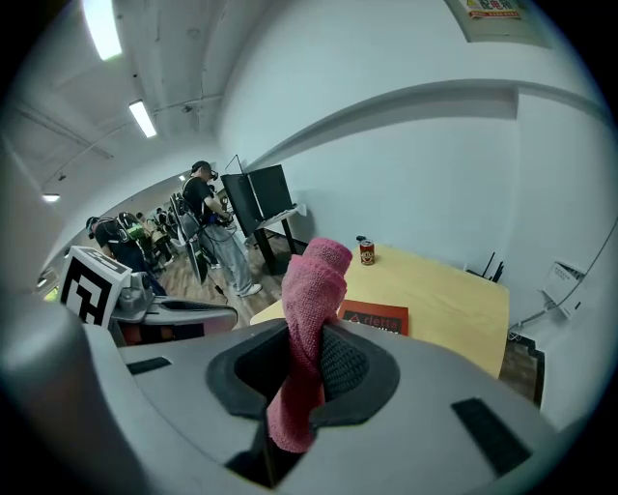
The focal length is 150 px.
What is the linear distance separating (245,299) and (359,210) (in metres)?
1.525

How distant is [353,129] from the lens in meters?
0.935

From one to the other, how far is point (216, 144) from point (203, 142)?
1.196 ft

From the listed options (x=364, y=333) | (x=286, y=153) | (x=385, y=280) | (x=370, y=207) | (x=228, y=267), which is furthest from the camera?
(x=286, y=153)

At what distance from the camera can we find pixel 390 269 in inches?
18.81

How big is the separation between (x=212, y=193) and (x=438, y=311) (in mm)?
1549

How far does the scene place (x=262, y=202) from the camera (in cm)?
133.1

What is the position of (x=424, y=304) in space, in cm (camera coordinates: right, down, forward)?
(31.8, 16.9, 32.2)

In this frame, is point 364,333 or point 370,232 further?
point 370,232

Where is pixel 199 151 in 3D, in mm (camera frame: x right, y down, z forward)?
(-2804, -2345, 2880)

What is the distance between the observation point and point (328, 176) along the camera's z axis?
1.350 metres

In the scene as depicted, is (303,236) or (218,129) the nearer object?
(303,236)

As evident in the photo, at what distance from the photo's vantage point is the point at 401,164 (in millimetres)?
825

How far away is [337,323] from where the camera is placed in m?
0.092

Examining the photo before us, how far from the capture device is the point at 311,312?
0.090m

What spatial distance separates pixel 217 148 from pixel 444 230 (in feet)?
15.624

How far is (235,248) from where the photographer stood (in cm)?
136.0

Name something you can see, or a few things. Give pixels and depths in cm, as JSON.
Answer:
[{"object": "book", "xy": [375, 317], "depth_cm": 30.8}, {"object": "cloth", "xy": [314, 280], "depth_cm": 9.6}]
